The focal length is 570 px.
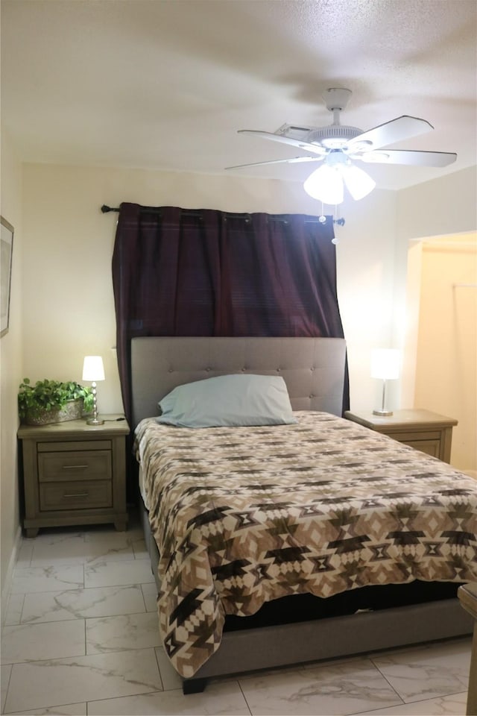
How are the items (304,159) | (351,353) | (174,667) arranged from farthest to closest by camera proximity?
1. (351,353)
2. (304,159)
3. (174,667)

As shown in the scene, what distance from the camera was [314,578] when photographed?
7.18 feet

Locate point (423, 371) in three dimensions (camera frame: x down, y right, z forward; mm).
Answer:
(121, 1626, 4992)

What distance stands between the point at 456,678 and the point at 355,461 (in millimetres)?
1025

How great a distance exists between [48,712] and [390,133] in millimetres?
2532

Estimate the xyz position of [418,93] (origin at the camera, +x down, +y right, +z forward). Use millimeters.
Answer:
(-1156, 788, 2488)

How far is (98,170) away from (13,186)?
74 cm

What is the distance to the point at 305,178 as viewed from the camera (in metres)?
4.19

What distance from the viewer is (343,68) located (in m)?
2.22

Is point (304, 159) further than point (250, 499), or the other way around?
point (304, 159)

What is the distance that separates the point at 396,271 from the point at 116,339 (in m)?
2.28

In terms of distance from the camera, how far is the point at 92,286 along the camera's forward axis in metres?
3.99

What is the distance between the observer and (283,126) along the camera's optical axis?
8.41ft

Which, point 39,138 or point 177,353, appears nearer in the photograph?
point 39,138

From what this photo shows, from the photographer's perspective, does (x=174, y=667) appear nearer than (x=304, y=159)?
Yes

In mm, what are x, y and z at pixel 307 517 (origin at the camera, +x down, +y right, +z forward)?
(628, 271, 2232)

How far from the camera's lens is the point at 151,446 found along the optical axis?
320 centimetres

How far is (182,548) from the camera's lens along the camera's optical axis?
2.14m

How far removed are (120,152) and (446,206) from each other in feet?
7.39

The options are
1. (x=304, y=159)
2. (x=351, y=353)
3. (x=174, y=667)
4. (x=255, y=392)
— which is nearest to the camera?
(x=174, y=667)

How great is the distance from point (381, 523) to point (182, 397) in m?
1.80

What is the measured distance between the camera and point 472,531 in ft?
7.82

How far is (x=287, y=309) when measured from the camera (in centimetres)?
430
